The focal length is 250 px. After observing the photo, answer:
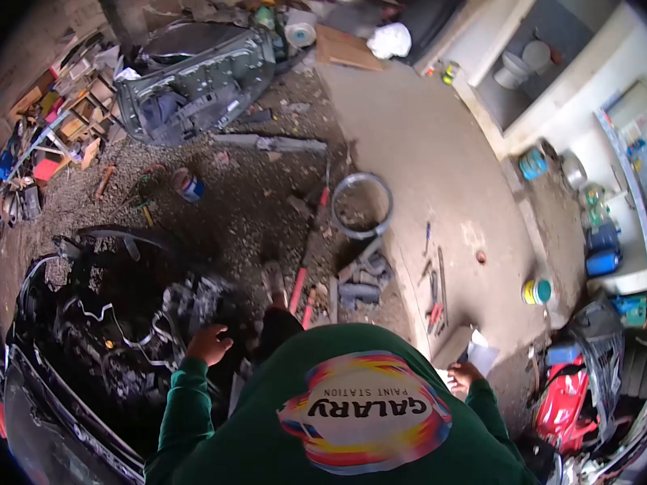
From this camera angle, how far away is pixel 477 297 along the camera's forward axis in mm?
1368

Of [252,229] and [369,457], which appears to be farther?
[252,229]

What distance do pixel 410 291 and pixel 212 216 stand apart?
4.370 feet

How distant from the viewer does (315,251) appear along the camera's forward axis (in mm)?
1483

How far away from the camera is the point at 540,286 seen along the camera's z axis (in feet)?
3.930

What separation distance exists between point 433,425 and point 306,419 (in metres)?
0.127

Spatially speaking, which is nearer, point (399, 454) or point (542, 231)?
point (399, 454)

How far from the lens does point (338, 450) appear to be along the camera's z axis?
0.518 ft

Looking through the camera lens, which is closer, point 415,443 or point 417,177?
point 415,443

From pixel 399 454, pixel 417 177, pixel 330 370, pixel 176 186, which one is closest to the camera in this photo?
pixel 399 454

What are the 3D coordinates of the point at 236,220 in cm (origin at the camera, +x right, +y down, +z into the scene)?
(-54.6, -13.8, 149.6)

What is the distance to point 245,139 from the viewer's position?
1.669m

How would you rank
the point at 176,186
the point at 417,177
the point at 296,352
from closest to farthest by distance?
the point at 296,352, the point at 176,186, the point at 417,177

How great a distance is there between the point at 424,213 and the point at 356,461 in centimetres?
154.0

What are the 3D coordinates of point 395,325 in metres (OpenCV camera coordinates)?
(0.424, 0.495, 1.375)

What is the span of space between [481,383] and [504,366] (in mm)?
1360

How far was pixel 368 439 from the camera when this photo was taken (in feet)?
0.553

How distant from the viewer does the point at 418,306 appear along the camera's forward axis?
4.438ft

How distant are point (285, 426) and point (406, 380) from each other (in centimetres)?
15.2

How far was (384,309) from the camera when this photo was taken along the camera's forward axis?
4.609 feet

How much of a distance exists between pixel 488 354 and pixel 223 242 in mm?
1738

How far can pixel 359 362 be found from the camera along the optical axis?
0.940 feet

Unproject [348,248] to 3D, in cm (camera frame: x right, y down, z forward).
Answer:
(15.0, 3.7, 148.6)
